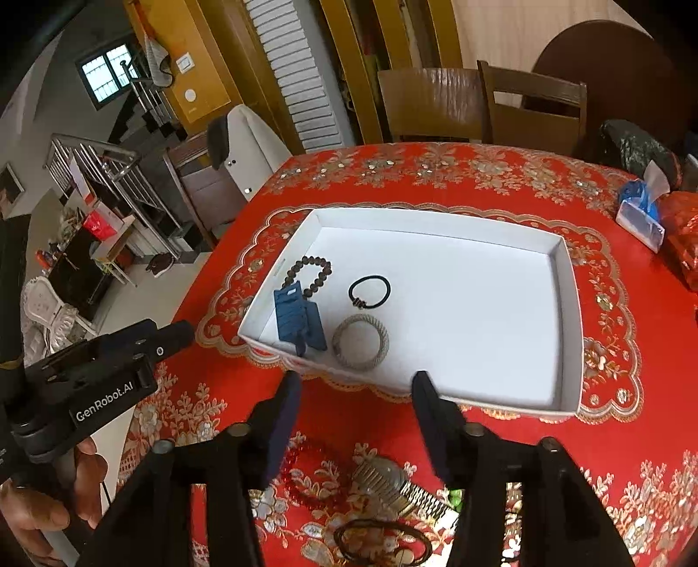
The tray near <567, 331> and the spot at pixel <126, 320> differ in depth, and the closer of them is the tray near <567, 331>.
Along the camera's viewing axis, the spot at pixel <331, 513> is 0.181 meters out.
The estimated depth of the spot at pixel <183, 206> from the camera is 1.841 meters.
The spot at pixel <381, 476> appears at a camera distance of 0.182 meters.
